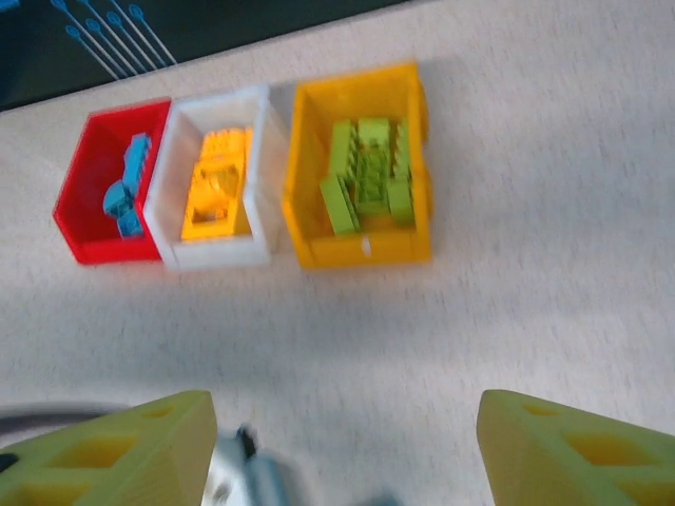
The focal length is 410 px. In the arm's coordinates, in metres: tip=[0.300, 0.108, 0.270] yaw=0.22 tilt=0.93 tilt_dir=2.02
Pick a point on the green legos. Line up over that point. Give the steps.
Green legos: at (367, 179)
Where the gripper would land: (443, 437)
Error right in the picture ≈ -0.046 m
Error up in the picture ≈ 0.234 m
Picture right, in the arm's axes = (cos(yaw), sin(yaw)) = (cos(0.22), sin(0.22)) = (0.976, 0.218)
Picture up, in the arm's axes = (-sin(yaw), cos(yaw)) = (-0.218, 0.976)
Move = error right * picture right + error up * picture up = -0.046 * (0.976, 0.218) + 0.234 * (-0.218, 0.976) = (-0.096, 0.218) m
New position = tip + move = (0.300, 0.108) + (-0.096, 0.218) = (0.204, 0.326) m
Length of the move = sqrt((-0.096)^2 + 0.218^2) = 0.238 m
Lined up before moving (within 0.02 m)? 0.238 >= 0.02, so no
